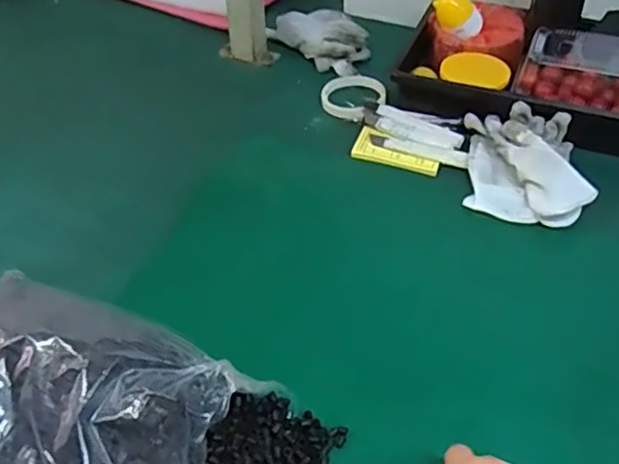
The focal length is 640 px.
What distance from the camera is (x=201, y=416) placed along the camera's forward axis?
1.442ft

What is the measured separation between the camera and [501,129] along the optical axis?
77.8 cm

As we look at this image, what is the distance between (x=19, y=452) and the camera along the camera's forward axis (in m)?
0.463

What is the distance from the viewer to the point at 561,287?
59.8 cm

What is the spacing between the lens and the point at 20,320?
1.723ft

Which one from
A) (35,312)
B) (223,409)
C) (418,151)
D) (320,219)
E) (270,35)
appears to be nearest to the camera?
(223,409)

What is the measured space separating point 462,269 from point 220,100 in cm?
42.6

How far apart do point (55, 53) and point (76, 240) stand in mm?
425

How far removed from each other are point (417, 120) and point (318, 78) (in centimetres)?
20.0

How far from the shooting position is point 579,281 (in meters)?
0.605

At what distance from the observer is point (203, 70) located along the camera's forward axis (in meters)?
0.940

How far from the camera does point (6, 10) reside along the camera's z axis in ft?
3.677

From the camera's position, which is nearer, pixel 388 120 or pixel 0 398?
pixel 0 398

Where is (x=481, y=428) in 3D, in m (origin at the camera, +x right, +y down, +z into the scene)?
(0.139, 0.159, 0.512)

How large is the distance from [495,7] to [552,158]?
311mm

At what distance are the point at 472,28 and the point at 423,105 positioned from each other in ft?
0.477

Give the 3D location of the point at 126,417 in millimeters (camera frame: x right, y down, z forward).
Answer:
(-125, 127, 446)

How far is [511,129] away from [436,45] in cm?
19.6

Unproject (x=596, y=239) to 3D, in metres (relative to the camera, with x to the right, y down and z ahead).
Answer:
(0.300, 0.008, 0.659)

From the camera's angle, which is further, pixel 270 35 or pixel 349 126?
pixel 270 35

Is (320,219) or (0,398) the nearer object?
(0,398)

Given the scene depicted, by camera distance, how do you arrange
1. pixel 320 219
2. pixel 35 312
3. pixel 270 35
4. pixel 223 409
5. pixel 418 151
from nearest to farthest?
pixel 223 409 → pixel 35 312 → pixel 320 219 → pixel 418 151 → pixel 270 35

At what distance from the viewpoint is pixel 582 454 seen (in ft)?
1.597
